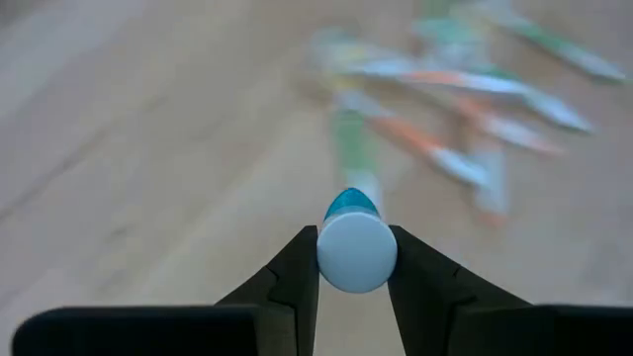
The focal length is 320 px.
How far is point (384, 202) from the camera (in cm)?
25.8
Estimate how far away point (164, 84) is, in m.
0.238
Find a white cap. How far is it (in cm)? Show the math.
Location: (357, 246)
Edges: (317, 252), (397, 252)
Apparent size = 397 - 317 = 80 px
Physical size: about 2.2 cm
Depth = focal length * physical size / apparent size = 320 * 2.2 / 80 = 8.8 cm
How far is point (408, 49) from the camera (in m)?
0.283
